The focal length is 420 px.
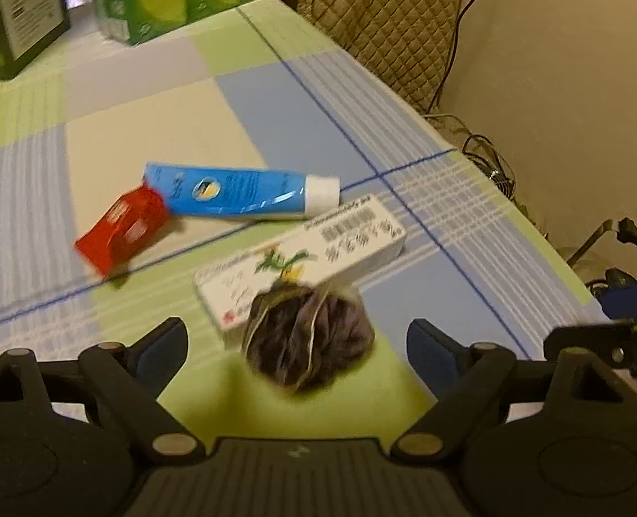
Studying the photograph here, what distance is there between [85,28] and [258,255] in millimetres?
409

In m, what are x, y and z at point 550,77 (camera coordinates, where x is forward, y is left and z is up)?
(0.655, -0.447, 0.332)

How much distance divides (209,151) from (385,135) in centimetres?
15.0

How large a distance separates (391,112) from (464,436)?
34.9 centimetres

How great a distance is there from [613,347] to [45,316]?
293 mm

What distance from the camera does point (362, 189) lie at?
30.7 cm

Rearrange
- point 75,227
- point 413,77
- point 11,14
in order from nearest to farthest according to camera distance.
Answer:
point 75,227 → point 11,14 → point 413,77

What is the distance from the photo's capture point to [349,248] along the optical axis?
0.243 meters

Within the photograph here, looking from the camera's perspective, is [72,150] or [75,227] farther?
[72,150]

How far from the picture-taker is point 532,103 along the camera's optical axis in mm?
719

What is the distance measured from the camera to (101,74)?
1.145 ft

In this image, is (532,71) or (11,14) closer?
(11,14)

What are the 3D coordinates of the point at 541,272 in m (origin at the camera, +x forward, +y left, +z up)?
(0.284, -0.168, -0.014)

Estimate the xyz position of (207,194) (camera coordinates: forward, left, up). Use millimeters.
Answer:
(274, 75, 43)

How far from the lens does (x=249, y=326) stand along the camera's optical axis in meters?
0.186

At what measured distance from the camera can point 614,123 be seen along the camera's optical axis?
0.583 metres

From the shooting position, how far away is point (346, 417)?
213 millimetres

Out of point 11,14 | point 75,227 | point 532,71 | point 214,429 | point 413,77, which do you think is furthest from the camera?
point 413,77

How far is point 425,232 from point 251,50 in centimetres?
26.7

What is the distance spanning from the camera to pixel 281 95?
0.359 m

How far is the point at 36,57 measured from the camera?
358 millimetres

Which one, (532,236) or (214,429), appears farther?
(532,236)

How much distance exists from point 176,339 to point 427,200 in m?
0.229
